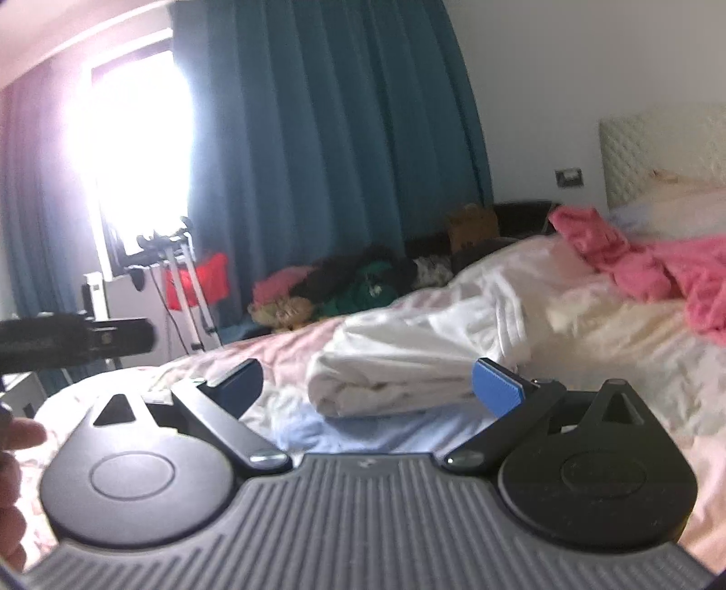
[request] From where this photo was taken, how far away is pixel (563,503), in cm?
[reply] Roughly 4.0cm.
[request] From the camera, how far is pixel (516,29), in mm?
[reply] Around 1180mm.
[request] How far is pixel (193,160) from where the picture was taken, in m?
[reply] Somewhere near 1.385m.
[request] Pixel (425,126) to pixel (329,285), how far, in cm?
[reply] Somewhere around 97.8cm.
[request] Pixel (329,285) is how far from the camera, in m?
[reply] Around 1.346m.
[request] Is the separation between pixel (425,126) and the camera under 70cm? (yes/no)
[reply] No
